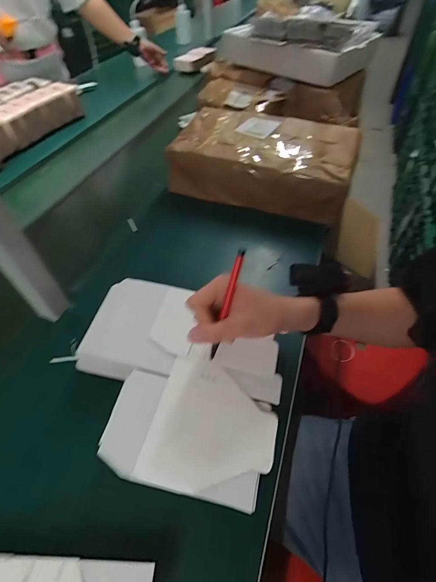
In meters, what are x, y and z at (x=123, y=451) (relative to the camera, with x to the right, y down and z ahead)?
(-0.109, 0.185, 0.348)

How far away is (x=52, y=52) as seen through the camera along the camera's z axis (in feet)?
4.43

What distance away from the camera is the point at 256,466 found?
1.103 feet

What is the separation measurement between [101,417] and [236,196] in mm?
534

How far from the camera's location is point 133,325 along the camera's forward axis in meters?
0.43

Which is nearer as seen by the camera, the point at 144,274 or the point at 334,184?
the point at 334,184

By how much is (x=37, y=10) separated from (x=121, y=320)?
4.645 ft

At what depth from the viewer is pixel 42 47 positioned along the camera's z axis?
1275mm

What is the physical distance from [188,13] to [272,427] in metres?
2.35

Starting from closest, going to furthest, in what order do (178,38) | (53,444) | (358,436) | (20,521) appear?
(20,521), (53,444), (358,436), (178,38)

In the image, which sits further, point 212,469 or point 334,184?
point 334,184

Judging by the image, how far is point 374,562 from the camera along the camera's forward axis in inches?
18.15

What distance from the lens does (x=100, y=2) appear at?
50.04 inches

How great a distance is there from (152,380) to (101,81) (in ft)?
6.45

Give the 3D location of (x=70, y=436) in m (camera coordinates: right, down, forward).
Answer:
(-0.253, 0.249, 0.518)

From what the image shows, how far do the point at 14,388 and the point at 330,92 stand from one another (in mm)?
990

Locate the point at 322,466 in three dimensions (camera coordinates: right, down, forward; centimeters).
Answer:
(16.3, 27.3, 47.8)

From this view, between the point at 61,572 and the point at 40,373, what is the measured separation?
323 mm

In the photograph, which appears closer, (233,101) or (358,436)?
(358,436)

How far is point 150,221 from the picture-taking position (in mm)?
717

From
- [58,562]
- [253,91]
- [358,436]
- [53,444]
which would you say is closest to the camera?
[58,562]

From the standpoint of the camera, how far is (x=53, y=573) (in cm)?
29.2

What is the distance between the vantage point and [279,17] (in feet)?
3.42
